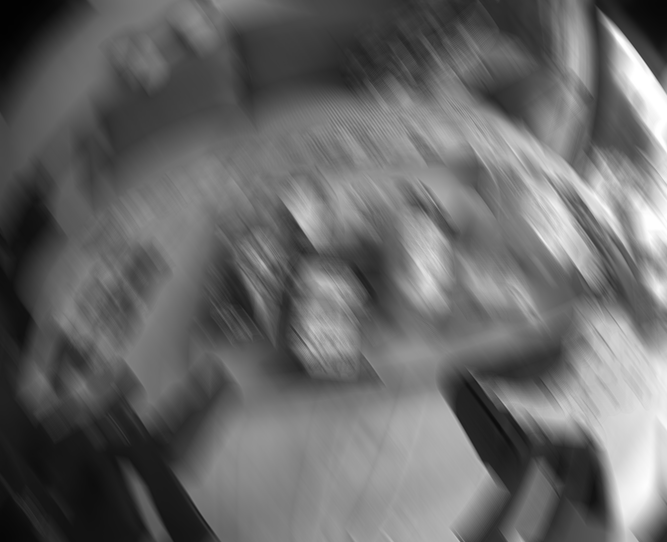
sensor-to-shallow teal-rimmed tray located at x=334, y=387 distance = 14.5 centimetres
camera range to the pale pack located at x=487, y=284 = 16.0 centimetres
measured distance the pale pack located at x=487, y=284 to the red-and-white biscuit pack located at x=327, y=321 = 11.5 centimetres
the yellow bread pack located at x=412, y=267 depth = 14.6 centimetres
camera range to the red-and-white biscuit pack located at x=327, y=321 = 15.1 centimetres
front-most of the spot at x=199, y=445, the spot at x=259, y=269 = The spot at x=199, y=445
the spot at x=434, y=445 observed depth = 12.7 centimetres
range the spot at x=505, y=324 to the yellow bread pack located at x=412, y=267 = 9.0 centimetres
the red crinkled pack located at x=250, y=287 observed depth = 13.3 centimetres
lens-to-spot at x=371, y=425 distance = 14.2 centimetres
